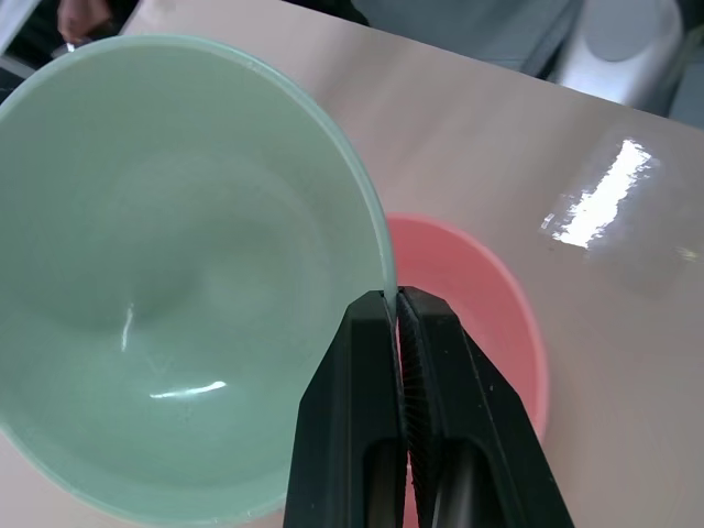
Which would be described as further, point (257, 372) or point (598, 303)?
point (598, 303)

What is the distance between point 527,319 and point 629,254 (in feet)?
0.205

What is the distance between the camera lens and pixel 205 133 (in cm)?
12.1

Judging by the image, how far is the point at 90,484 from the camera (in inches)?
4.67

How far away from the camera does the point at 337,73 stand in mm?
332

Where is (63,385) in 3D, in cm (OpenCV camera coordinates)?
(-9.0, 3.7, 13.3)

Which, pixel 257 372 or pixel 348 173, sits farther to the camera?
pixel 257 372

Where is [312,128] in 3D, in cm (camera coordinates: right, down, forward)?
(-0.9, -3.1, 9.8)

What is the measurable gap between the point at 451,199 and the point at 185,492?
0.194 metres

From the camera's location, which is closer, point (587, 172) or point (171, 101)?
point (171, 101)

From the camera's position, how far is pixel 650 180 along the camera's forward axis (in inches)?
7.80

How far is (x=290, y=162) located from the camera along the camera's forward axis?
11.8 cm

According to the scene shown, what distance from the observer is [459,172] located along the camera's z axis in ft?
0.829

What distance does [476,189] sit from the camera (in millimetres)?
242

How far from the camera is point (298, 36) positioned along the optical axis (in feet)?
1.213

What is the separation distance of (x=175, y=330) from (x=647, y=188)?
0.690 ft

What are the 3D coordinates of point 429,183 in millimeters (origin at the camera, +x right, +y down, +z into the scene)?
(47, -50, 261)

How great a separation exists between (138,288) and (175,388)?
0.115 ft

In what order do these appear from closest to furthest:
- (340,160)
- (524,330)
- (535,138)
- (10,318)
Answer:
(340,160) < (10,318) < (524,330) < (535,138)

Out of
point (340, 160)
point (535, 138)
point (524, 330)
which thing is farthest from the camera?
point (535, 138)

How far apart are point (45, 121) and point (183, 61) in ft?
0.140

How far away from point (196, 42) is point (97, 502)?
12.0 cm

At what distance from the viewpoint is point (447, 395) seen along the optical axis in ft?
0.207
